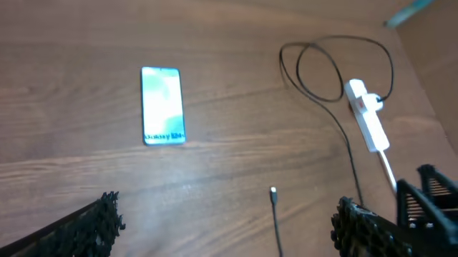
Input: What's the actual width across the phone in meters?
Output: approx. 0.073 m
